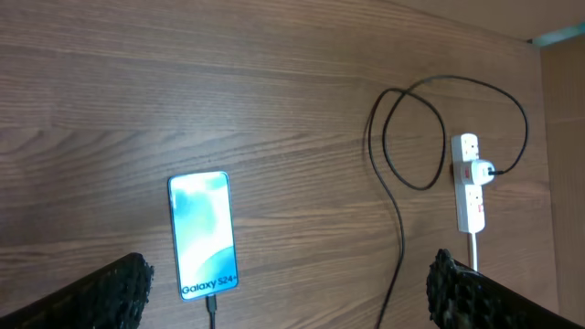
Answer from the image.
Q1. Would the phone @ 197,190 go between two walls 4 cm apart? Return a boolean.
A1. false

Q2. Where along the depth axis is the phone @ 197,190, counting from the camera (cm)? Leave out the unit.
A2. 38.3

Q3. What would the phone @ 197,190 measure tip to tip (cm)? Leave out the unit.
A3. 15.7

